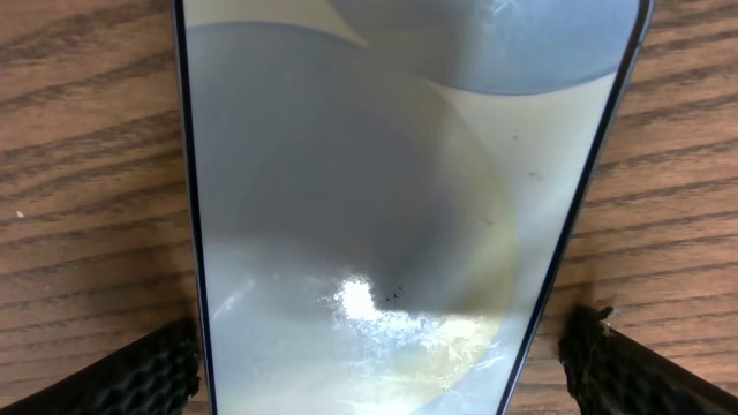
[request] How much distance separates the camera from point (686,170)?
[reply] 7.7 cm
[request] How far is point (497,185) from me, looking through this camera?
[reply] 7.3 cm
[request] Is point (68,362) more than 5.6 cm from where the picture was taken?
[reply] Yes
[request] From the camera, how far is point (554,231)?
[reply] 7.9 cm
[request] For this image, determine the depth of point (213,284).
[reply] 8.2 cm
[request] Camera-to-point (641,351) range?
[reply] 7.5 cm
[request] Looking at this photo, what's the depth of point (300,278)?
[reply] 8.1 cm
